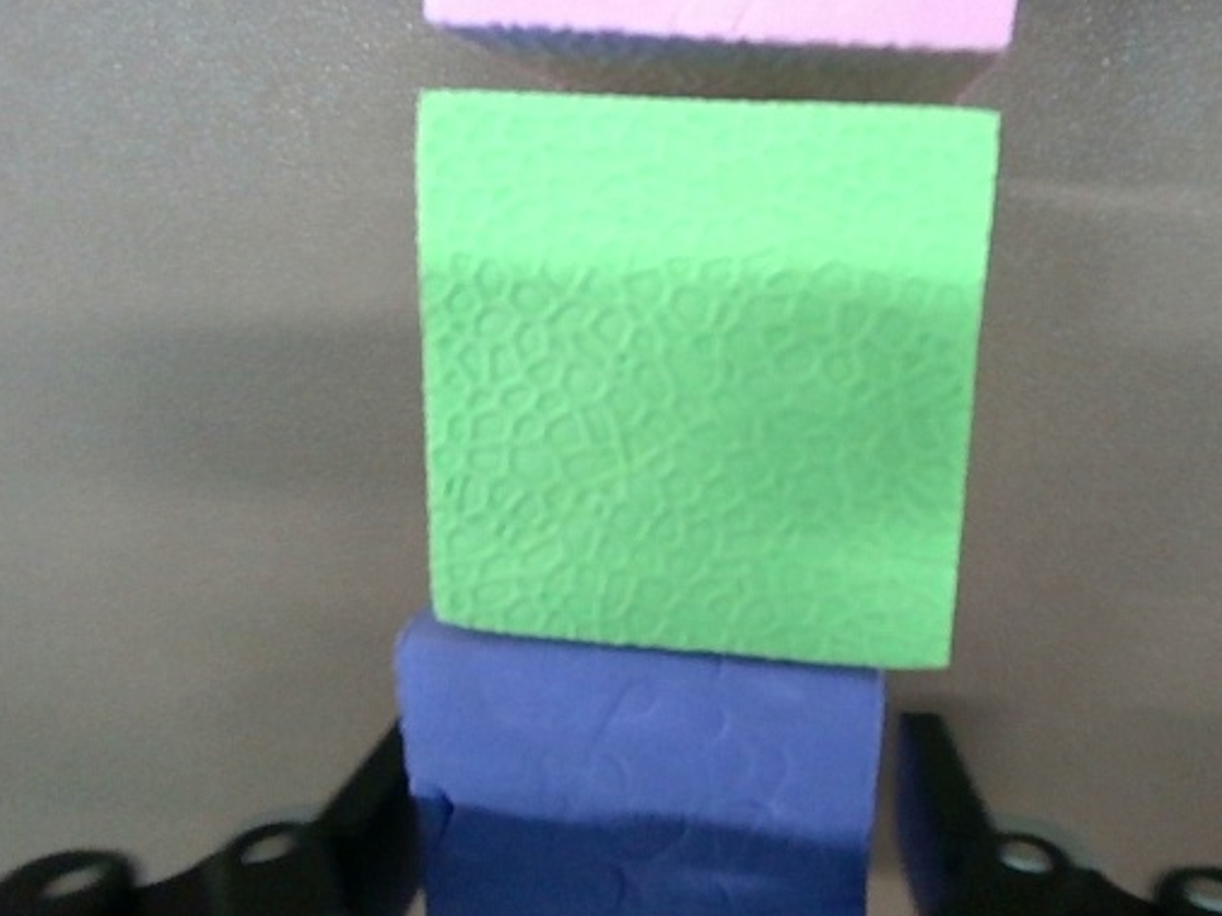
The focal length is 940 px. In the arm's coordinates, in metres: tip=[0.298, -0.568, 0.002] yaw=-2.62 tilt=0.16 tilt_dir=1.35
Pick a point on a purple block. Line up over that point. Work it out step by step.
Purple block: pixel (642, 799)
Going straight down, the gripper lands at: (674, 773)
Offset right in the image ≈ 0.005 m (as if seen from straight overhead; perspective puts the point's pixel left of the landing spot)
Offset up in the image ≈ 0.027 m (as if seen from straight overhead; perspective puts the point's pixel below the landing spot)
Image right, in the arm's axes = (cos(yaw), sin(yaw)) = (cos(-2.62), sin(-2.62)) = (-0.867, -0.498)
Image up, in the arm's axes = (-sin(yaw), cos(yaw)) = (0.498, -0.867)
Move = offset right × image right + offset up × image up = 0.005 × (-0.867, -0.498) + 0.027 × (0.498, -0.867) = (0.009, -0.026) m
Goal = tip + move = (0.298, -0.568) + (0.009, -0.026) = (0.307, -0.594) m
Length of the move = √(0.009² + (-0.026)²) = 0.028 m
Lined up before the move (within 0.02 m)? 0.028 ≥ 0.02, so no
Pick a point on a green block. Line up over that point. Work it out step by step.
Green block: pixel (705, 374)
Going straight down, the gripper lands at: (674, 773)
Offset right in the image ≈ 0.014 m
Offset up in the image ≈ 0.078 m
Image right, in the arm's axes = (cos(yaw), sin(yaw)) = (cos(-2.62), sin(-2.62)) = (-0.867, -0.498)
Image up, in the arm's axes = (-sin(yaw), cos(yaw)) = (0.498, -0.867)
Move = offset right × image right + offset up × image up = 0.014 × (-0.867, -0.498) + 0.078 × (0.498, -0.867) = (0.027, -0.075) m
Goal = tip + move = (0.298, -0.568) + (0.027, -0.075) = (0.325, -0.643) m
Length of the move = √(0.027² + (-0.075)²) = 0.080 m
Lined up before the move (within 0.02 m)? 0.080 ≥ 0.02, so no
